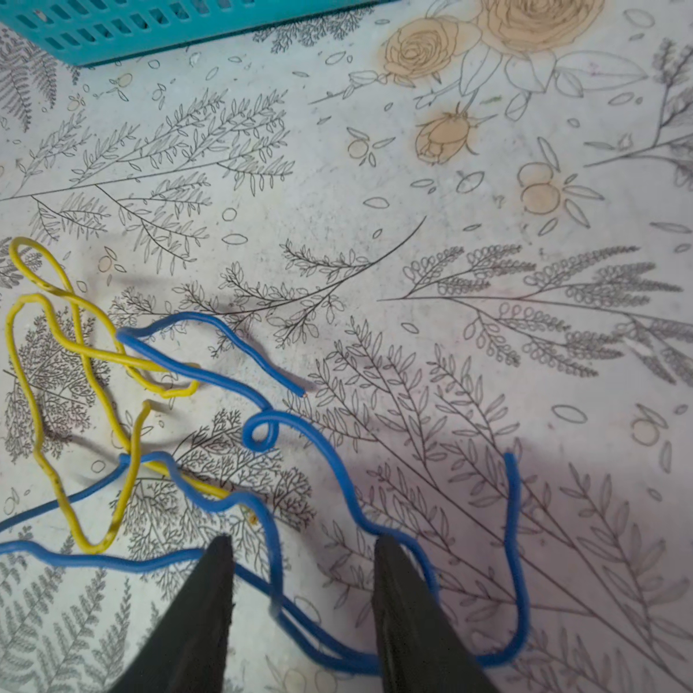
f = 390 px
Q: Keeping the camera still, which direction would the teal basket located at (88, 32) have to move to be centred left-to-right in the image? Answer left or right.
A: Right.
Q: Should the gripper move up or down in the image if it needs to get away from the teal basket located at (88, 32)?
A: Down.
